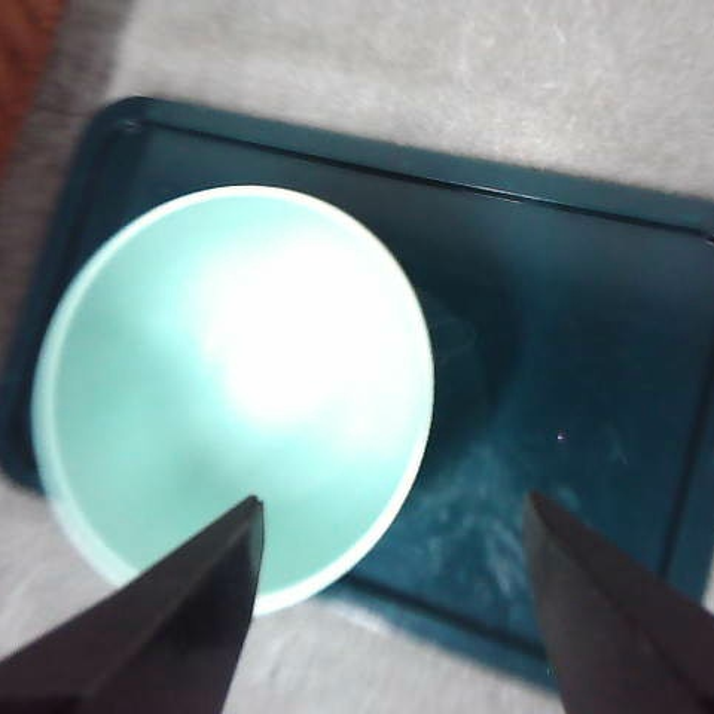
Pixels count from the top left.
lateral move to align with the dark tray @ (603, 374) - 6.9 centimetres right
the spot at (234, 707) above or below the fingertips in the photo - below
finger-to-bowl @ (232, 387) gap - 13.8 centimetres
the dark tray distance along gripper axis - 9.9 centimetres
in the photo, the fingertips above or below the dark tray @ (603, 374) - below
